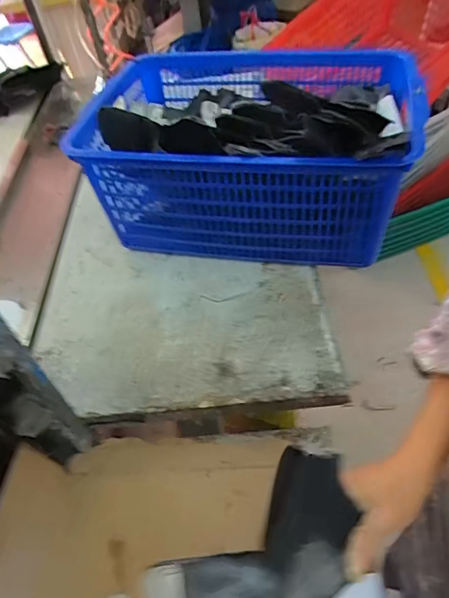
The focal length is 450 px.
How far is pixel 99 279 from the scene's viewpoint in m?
0.876

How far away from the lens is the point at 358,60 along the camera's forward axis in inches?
34.30

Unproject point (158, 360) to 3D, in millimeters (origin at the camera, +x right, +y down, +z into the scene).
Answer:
(-108, 101, 739)

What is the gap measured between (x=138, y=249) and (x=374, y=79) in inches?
23.11

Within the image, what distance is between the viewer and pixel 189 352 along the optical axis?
0.742 m

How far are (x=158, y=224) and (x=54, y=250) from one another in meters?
0.268

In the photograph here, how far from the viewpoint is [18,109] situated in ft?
4.331

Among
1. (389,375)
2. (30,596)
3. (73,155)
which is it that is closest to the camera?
(30,596)

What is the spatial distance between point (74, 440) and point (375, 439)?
1015mm

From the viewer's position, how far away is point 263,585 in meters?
0.357

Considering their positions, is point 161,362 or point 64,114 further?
point 64,114

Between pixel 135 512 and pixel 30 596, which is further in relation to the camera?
pixel 135 512

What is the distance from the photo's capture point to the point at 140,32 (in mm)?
2434

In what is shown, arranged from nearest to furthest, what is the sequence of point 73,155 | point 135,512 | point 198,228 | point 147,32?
1. point 135,512
2. point 73,155
3. point 198,228
4. point 147,32

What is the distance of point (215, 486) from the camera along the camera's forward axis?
66.5 centimetres

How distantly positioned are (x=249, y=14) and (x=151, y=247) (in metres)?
1.987

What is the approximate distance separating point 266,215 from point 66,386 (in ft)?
1.379

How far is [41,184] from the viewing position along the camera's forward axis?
3.679ft

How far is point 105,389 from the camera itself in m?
0.707

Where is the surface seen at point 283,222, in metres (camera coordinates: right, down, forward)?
(0.098, -0.128, 0.757)

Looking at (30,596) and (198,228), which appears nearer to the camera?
(30,596)

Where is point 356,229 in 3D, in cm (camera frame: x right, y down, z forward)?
(21.7, -11.4, 74.4)

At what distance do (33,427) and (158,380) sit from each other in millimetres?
195
